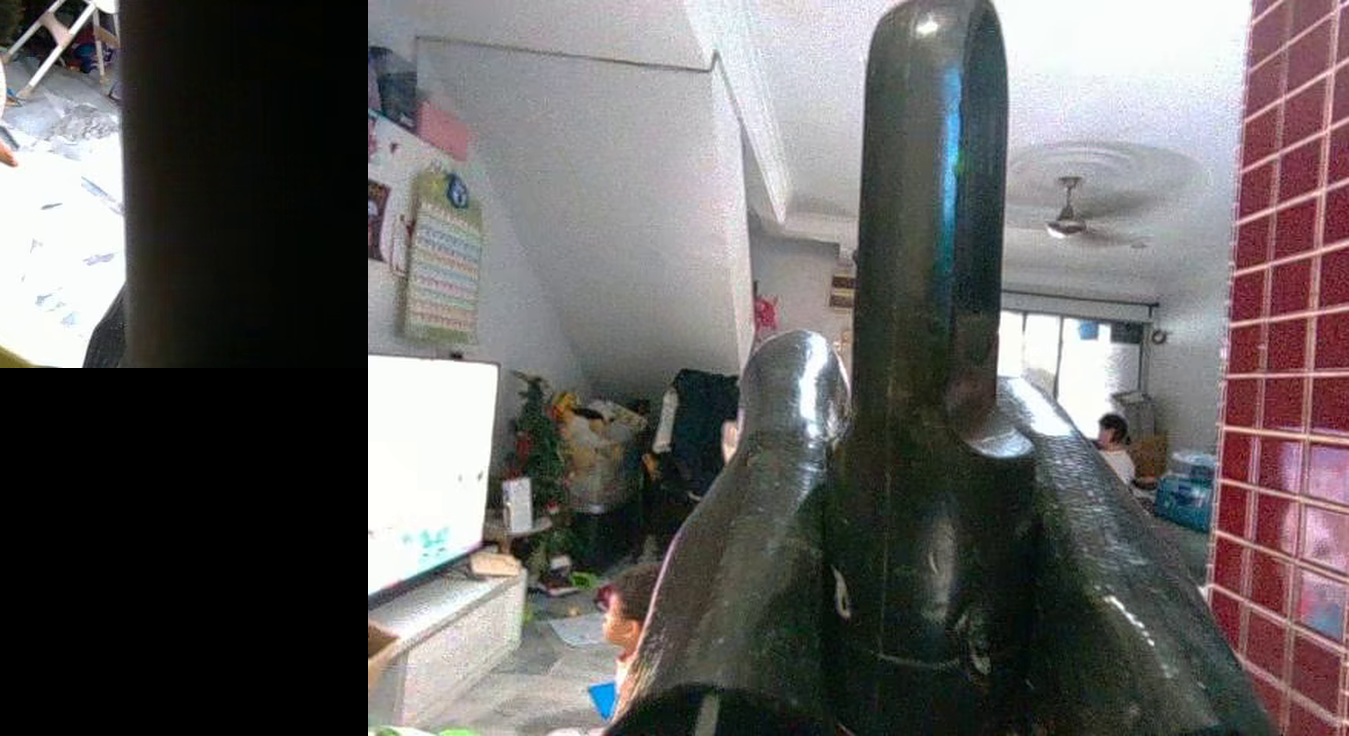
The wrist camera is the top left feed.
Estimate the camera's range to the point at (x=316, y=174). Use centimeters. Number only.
5.8
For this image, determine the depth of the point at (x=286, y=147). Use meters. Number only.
0.059
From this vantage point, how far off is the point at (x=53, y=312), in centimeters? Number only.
114.1
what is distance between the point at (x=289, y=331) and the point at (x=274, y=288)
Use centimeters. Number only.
0.6
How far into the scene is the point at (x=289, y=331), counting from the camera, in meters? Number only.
0.061
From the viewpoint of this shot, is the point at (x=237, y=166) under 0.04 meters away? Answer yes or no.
No.
